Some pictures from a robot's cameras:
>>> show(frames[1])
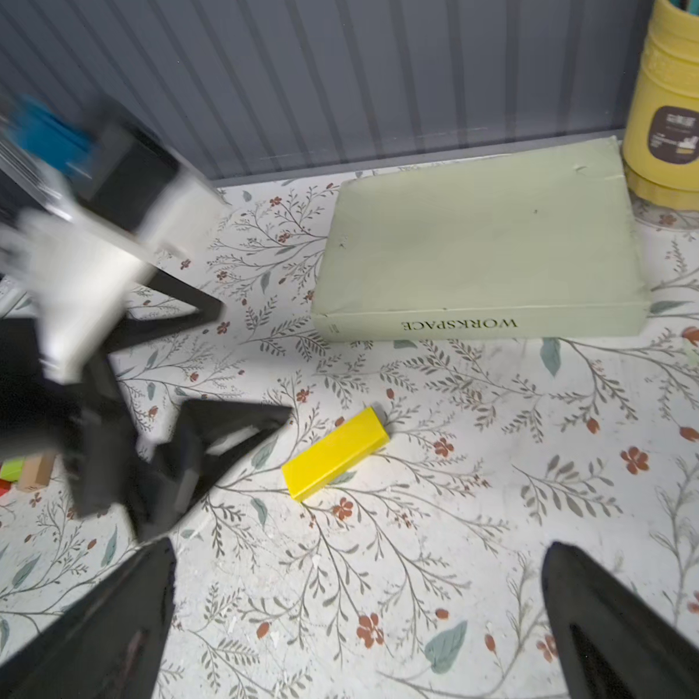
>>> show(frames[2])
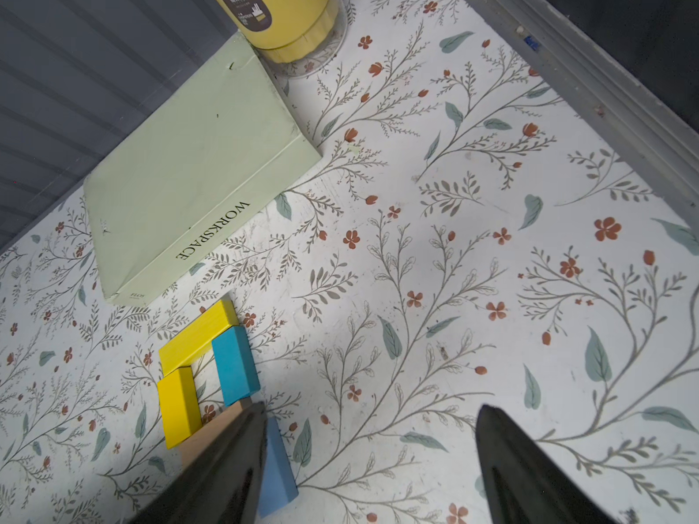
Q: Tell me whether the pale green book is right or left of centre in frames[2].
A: left
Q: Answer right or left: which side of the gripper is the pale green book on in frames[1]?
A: right
